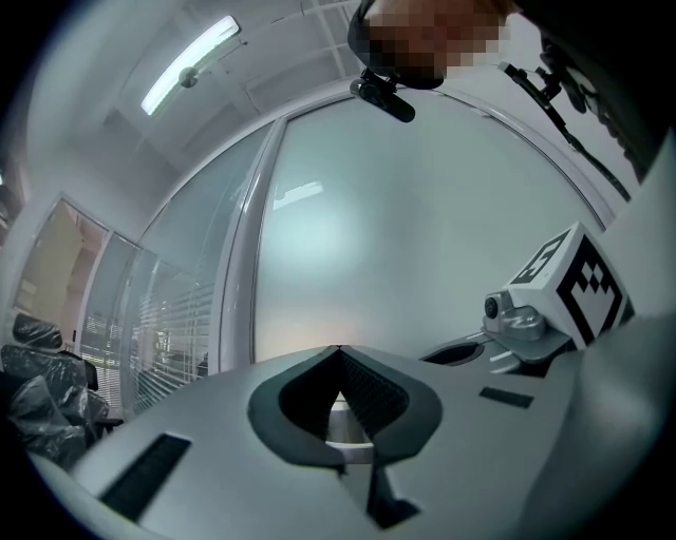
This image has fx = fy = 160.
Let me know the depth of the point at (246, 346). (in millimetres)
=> Approximately 228 millimetres
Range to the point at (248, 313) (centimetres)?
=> Approximately 25.6 centimetres
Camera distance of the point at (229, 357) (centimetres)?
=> Approximately 20.5 centimetres
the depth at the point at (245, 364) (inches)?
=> Approximately 8.3 inches
